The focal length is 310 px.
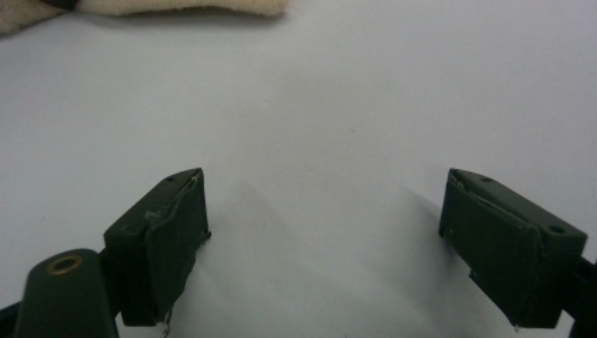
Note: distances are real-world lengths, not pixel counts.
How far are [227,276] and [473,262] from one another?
0.229 feet

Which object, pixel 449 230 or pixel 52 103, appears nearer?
pixel 449 230

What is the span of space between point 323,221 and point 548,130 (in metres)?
0.10

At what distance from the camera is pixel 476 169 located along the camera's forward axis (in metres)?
0.12

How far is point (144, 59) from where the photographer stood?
5.54 inches

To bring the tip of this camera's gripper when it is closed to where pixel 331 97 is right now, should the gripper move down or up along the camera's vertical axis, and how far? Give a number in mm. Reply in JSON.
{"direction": "up", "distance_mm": 37}

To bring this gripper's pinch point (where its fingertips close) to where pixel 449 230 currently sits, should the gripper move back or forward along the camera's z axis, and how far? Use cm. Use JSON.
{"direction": "back", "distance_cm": 2.6}

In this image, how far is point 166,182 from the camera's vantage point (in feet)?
0.26

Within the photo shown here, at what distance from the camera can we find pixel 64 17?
0.15 m

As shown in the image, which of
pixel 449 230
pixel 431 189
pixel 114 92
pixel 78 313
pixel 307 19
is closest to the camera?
pixel 78 313

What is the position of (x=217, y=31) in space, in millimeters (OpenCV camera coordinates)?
(-40, -67, 150)

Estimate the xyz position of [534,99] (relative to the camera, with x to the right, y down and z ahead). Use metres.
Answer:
(0.103, -0.030, 0.132)

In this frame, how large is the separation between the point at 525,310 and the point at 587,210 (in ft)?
0.24

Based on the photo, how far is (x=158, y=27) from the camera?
0.496ft

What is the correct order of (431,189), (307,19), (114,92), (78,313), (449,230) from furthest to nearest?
1. (307,19)
2. (114,92)
3. (431,189)
4. (449,230)
5. (78,313)

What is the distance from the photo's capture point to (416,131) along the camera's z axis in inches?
4.82

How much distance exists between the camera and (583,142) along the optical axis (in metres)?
0.12

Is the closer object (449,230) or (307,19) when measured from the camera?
(449,230)

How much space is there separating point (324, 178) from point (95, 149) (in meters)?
0.09

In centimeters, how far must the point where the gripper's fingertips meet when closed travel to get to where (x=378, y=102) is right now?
4.6

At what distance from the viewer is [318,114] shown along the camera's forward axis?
12.6 centimetres

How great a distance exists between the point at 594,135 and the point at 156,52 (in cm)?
19.2

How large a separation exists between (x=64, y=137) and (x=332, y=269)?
0.380ft

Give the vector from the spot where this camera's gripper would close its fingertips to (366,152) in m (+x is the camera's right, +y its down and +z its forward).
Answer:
(0.018, -0.013, 0.005)

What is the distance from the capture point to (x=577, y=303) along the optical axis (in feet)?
0.19

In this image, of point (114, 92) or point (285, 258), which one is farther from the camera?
point (114, 92)

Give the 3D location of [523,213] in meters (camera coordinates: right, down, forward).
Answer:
(0.047, 0.009, 0.064)
